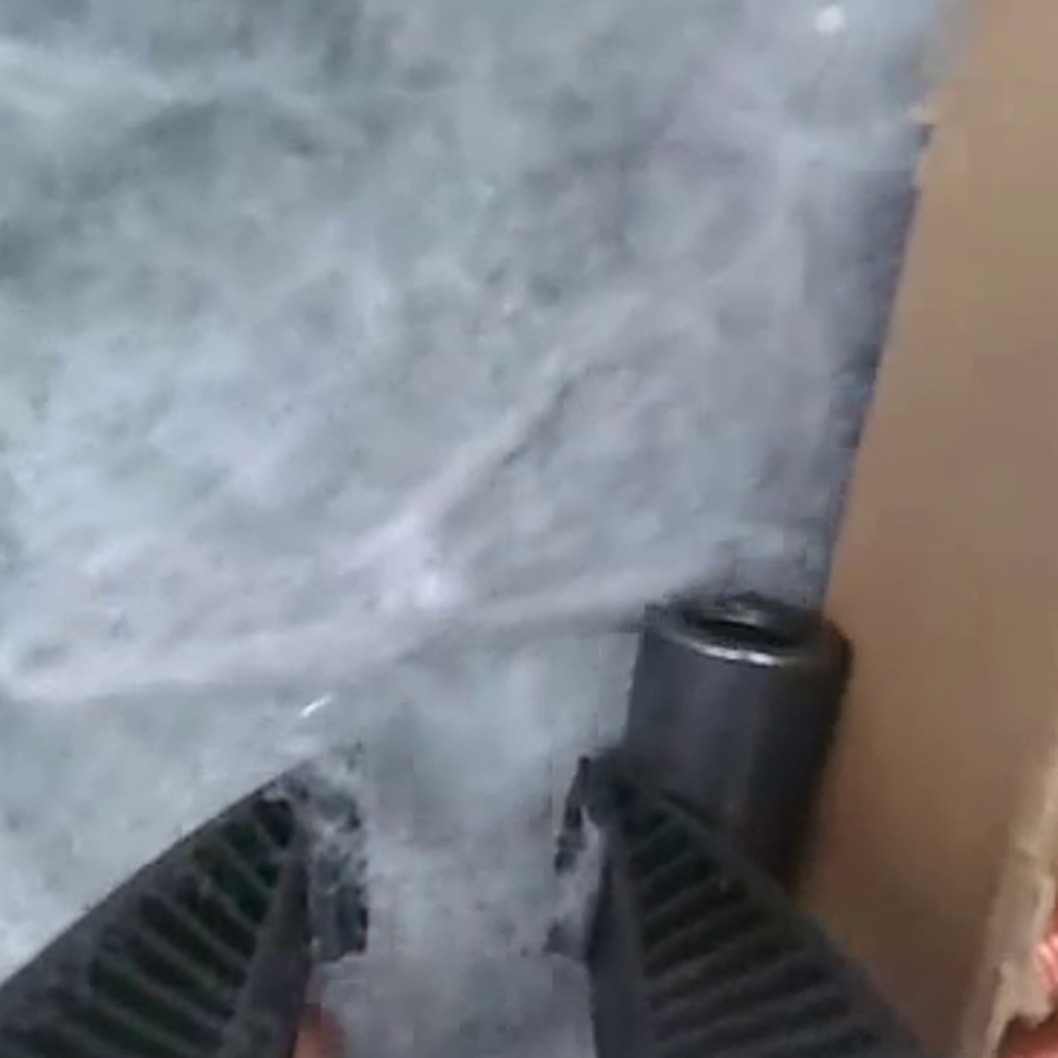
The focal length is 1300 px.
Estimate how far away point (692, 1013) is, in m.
0.10
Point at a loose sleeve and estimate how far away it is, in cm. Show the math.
Pixel: (735, 706)
Opposite edges: (632, 702), (828, 753)
Span in the image = √((828 - 632)² + (753 - 702)²) = 203 px
Real span ≈ 2.0 cm
Distance from the camera = focal length · real span / span in the image = 1300 · 2.0 / 203 = 12.8 cm
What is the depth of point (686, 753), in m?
0.12
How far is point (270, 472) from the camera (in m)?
0.12
